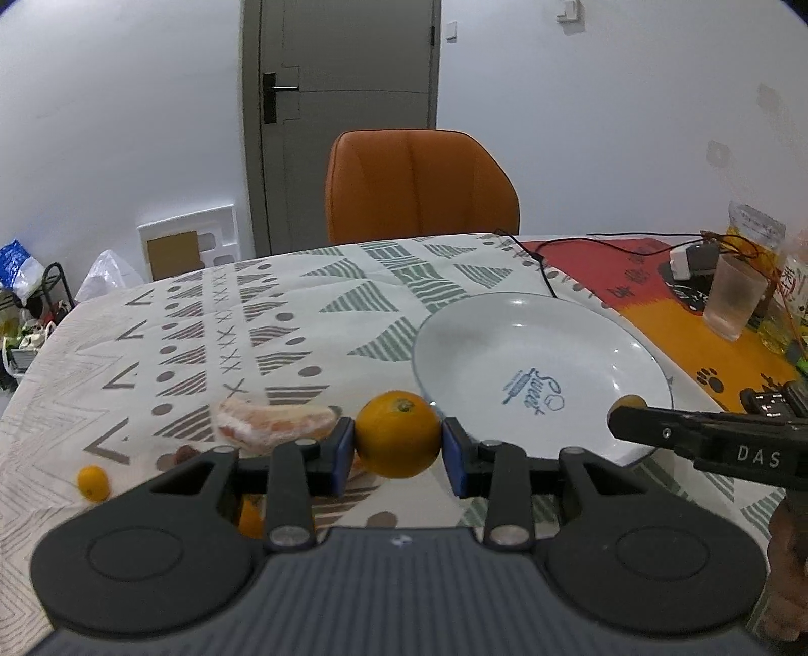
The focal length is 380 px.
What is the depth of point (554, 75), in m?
0.891
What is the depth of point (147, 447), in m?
0.217
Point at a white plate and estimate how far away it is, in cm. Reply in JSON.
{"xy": [531, 372], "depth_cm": 30.2}
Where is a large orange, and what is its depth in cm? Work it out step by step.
Pixel: (397, 424)
Endpoints: (397, 390), (397, 478)
Span in the image = 478 - 390 = 88 px
True span ≈ 3.3 cm
Depth = focal length × true span / span in the image = 380 × 3.3 / 88 = 14.2 cm
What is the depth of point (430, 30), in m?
1.322
